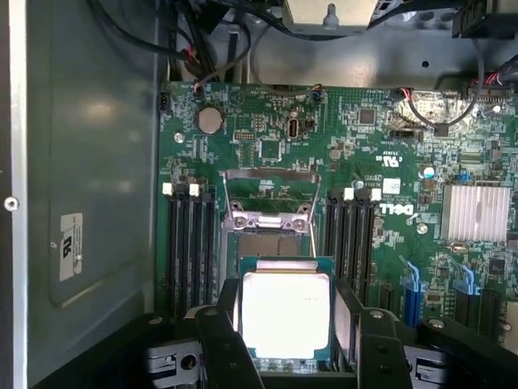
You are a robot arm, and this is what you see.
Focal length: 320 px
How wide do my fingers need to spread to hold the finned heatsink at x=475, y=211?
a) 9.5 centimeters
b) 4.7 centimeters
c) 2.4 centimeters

b

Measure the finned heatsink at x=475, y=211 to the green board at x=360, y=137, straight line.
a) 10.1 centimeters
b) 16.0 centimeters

a

